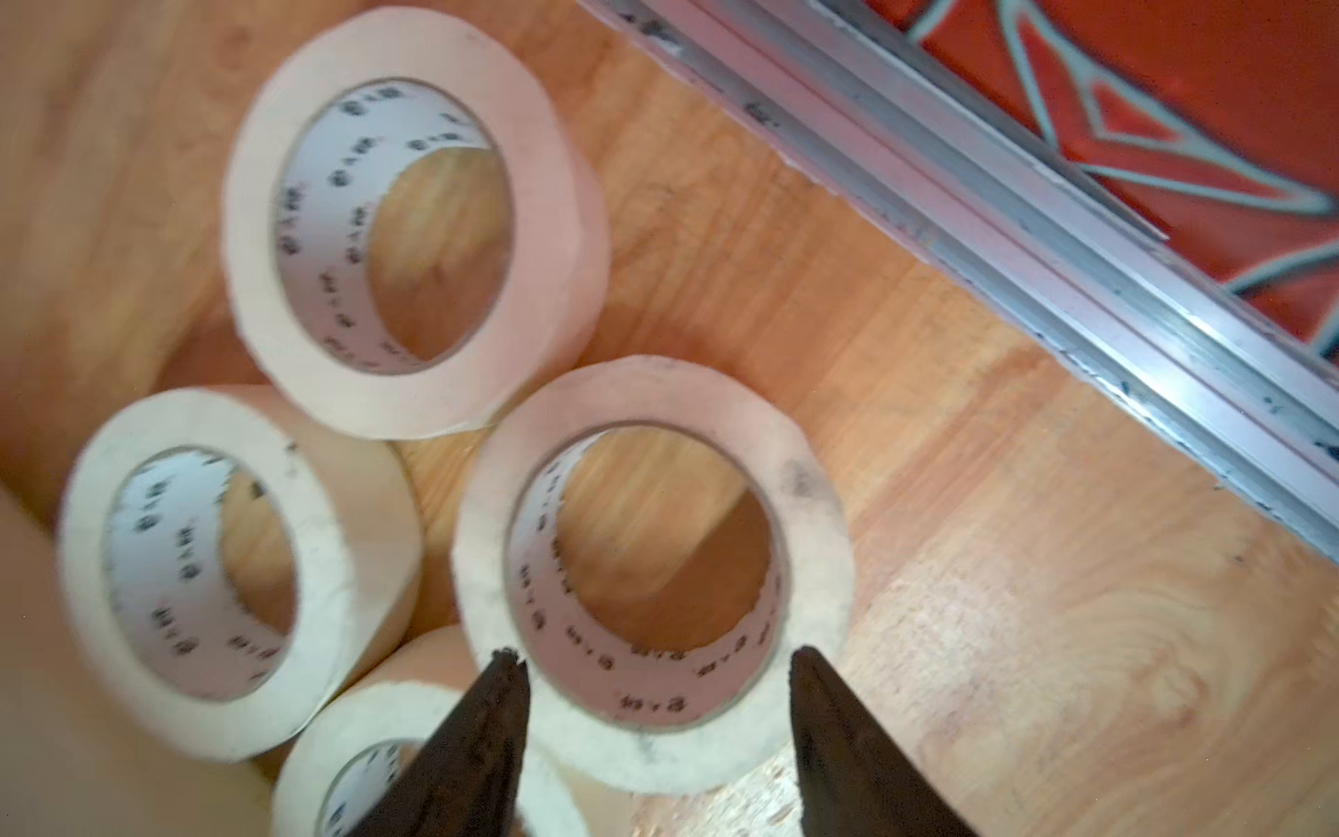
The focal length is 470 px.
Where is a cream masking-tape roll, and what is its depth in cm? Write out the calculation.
Location: (225, 684)
Edge pixels: (116, 415), (347, 681)
Size in the image = sqrt((347 - 116)^2 + (681 - 415)^2) = 352 px
True size: about 11.4 cm
Depth = focal length * true size / size in the image = 470 * 11.4 / 352 = 15.2 cm
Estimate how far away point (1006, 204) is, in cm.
18.4
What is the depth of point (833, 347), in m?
0.15
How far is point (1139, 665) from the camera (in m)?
0.14
